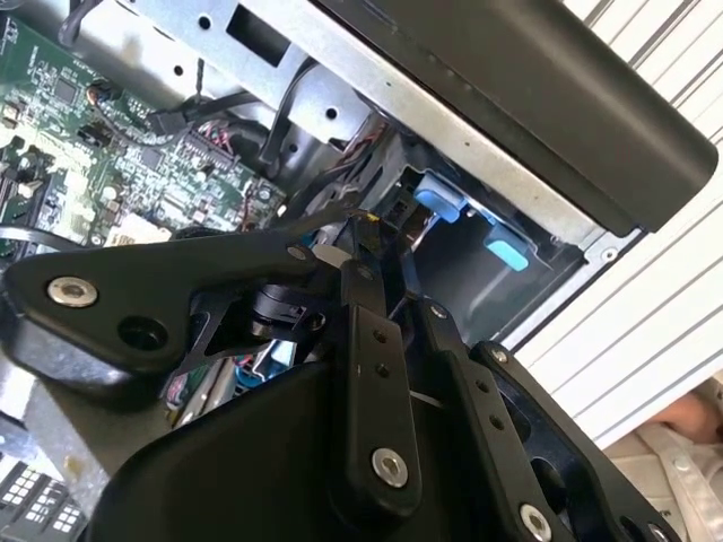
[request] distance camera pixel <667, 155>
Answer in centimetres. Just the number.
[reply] 12.9
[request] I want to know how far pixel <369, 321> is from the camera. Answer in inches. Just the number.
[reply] 3.9
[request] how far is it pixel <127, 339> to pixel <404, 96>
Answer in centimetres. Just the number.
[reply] 9.3
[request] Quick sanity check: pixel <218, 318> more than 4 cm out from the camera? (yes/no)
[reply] Yes
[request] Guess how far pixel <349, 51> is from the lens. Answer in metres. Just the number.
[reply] 0.118
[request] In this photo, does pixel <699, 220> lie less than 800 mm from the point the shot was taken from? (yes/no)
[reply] Yes
